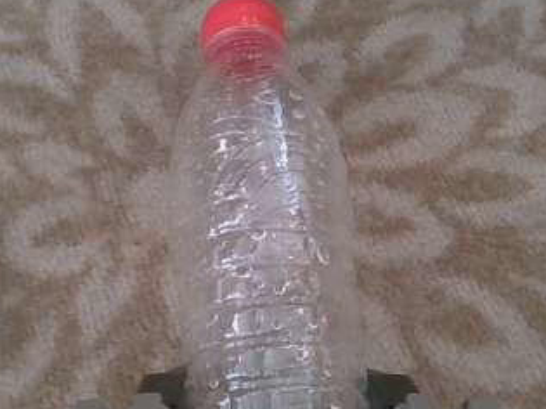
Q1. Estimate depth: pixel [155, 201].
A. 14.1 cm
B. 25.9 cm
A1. B. 25.9 cm

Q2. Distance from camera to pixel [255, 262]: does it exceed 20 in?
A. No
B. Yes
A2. A. No

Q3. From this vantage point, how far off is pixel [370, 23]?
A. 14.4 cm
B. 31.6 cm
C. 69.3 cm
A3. B. 31.6 cm

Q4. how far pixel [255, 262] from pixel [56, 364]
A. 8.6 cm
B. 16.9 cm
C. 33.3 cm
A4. A. 8.6 cm

